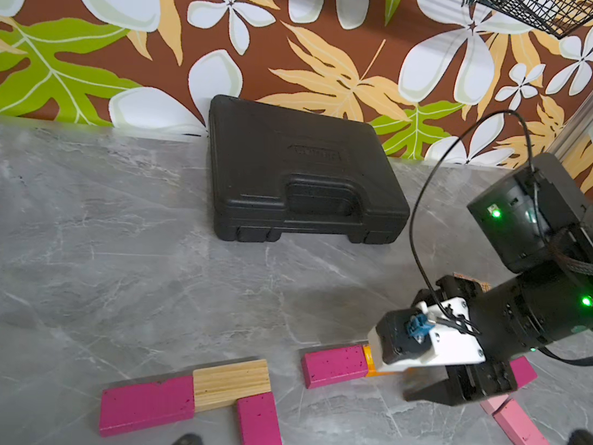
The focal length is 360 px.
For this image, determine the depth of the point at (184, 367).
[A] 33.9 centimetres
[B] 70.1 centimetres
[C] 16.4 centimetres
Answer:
A
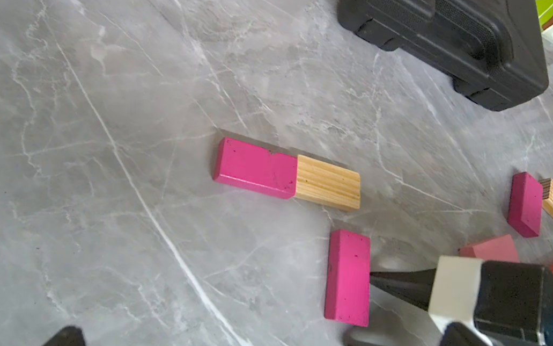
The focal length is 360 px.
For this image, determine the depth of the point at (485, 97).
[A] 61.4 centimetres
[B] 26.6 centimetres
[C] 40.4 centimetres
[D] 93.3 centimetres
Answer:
C
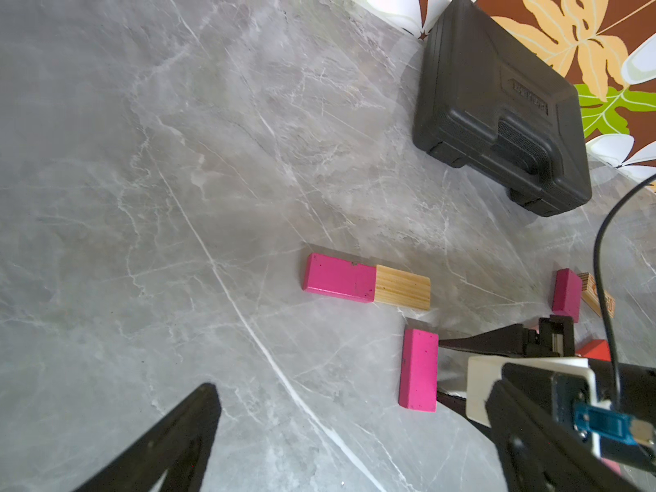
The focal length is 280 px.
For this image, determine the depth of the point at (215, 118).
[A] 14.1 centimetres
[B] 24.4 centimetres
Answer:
B
